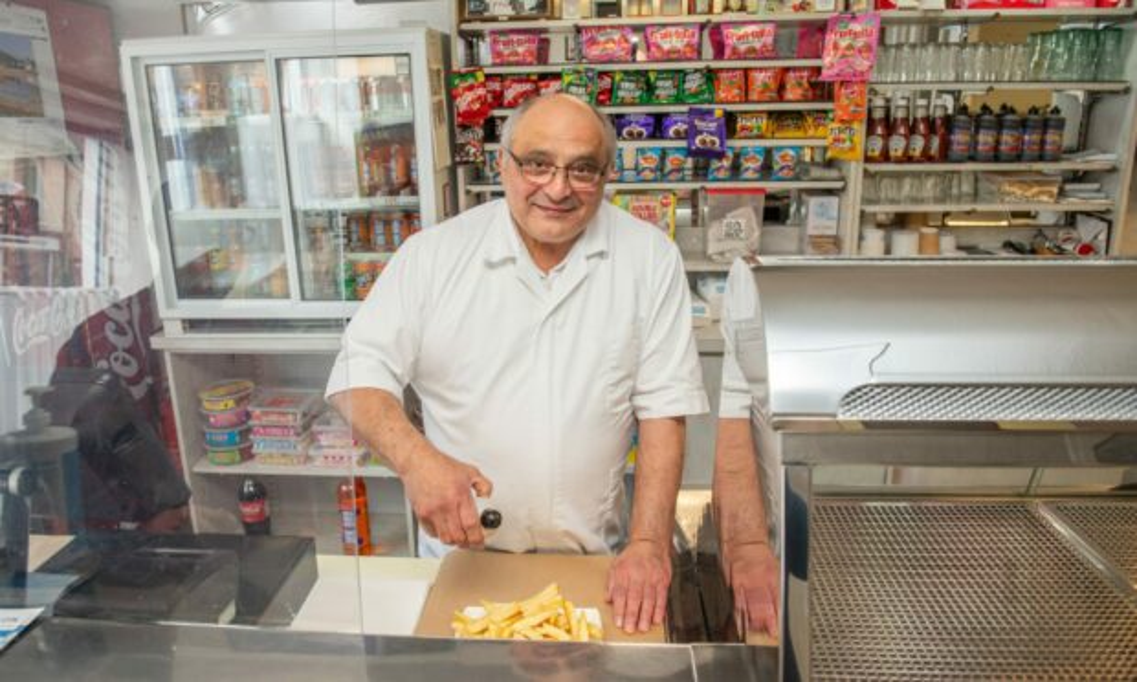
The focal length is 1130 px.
I'd like the real length of the shelf located at (705, 184), please.
(1) 2.04 metres
(2) 0.46 metres
(3) 0.96 metres
3
In this image, is the glass-door refrigerator narrower than 0.3 metres?
(1) No
(2) Yes
1
Looking at the man located at (534, 363), how wide is it?
(1) 0.55 metres
(2) 0.22 metres
(3) 0.35 metres
(4) 0.87 metres
1
how far is it the man located at (534, 363) to the eyeglasses located at (551, 169)
(1) 0.07 metres
(2) 0.14 metres
(3) 0.29 metres
(4) 0.03 metres
3
Longest visible extent of the eyeglasses?
(1) 0.22 metres
(2) 0.15 metres
2
Please tell me whether the man located at (534, 363) or the glass-door refrigerator is farther from the camera.
(1) the glass-door refrigerator
(2) the man
1
